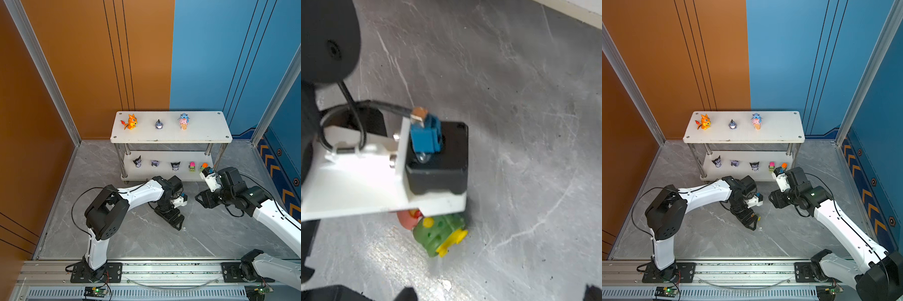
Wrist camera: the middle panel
Estimate the camera's range to the point at (475,145).
[a] 0.156 m
[b] 0.280 m
Answer:
[b]
Using depth, how far is the point at (561,121) from the point at (520,54)?
[a] 0.136 m
[b] 0.073 m
[c] 0.464 m
[d] 0.251 m
Answer:
[b]
With the point at (403,147) as zero, what's the depth of the point at (477,25)?
[a] 0.248 m
[b] 0.458 m
[c] 0.073 m
[d] 0.134 m
Answer:
[d]
Estimate the distance from the camera to the point at (591,93).
[a] 0.243 m
[b] 0.418 m
Answer:
[a]
